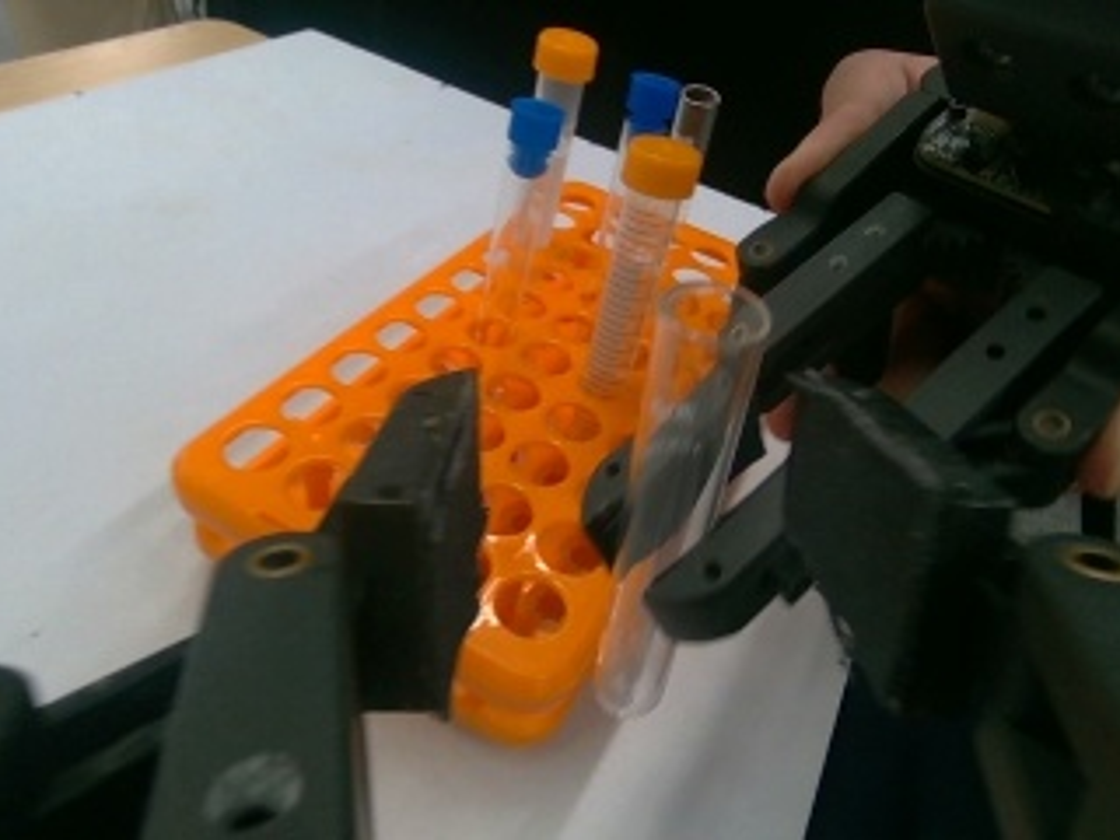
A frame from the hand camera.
Query: Hey, how wide's the orange cap at [666, 162]? Answer in centimetres. No need to be exact.
Result: 2
